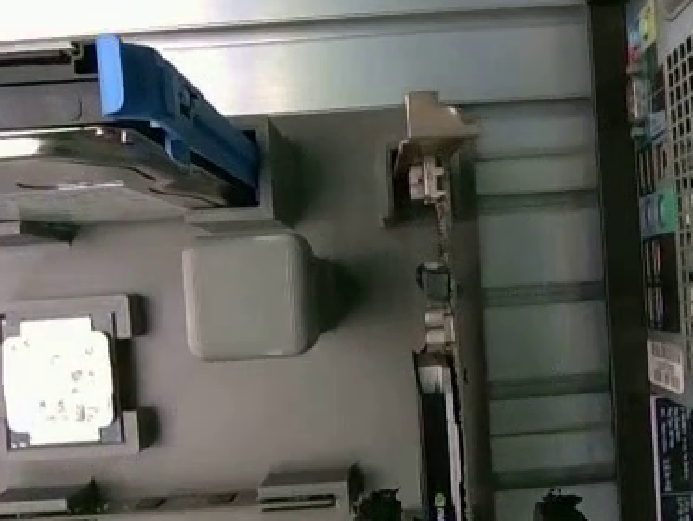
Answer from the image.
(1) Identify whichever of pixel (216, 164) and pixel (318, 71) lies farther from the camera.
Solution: Pixel (318, 71).
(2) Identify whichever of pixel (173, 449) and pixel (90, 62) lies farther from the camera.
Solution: Pixel (173, 449).
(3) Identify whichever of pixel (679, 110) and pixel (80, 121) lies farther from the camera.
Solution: Pixel (679, 110).
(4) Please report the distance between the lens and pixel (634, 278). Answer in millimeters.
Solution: 287 millimetres.
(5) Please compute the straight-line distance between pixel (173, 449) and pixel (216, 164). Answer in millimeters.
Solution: 141 millimetres.
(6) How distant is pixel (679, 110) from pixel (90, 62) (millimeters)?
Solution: 185 millimetres.
